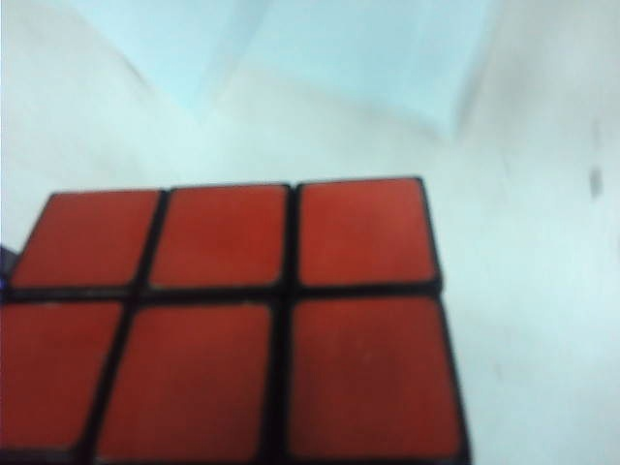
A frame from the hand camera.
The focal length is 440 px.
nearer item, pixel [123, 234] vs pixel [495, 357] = Pixel [123, 234].
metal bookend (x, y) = Not found.
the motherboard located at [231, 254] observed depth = Not in this picture.
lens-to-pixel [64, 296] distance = 0.06 m.
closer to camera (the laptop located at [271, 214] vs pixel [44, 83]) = Not in view.
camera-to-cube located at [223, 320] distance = 0.06 m.
